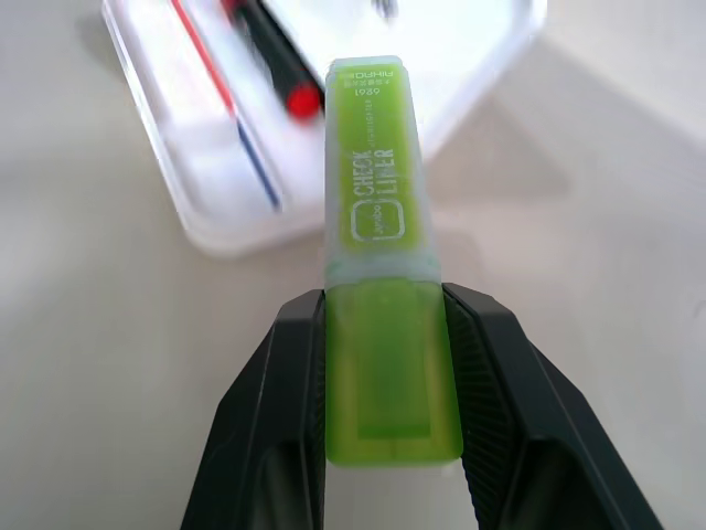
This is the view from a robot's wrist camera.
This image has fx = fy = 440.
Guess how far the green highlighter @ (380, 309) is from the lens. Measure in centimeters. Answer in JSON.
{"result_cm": 8.5}
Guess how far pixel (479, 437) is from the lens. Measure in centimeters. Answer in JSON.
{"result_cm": 6.9}
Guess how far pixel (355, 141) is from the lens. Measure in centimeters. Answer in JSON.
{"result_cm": 10.8}
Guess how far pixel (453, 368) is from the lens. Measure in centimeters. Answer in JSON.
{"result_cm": 8.1}
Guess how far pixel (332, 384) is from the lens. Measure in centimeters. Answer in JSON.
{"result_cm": 8.1}
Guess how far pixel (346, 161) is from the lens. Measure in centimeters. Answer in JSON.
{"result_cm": 10.5}
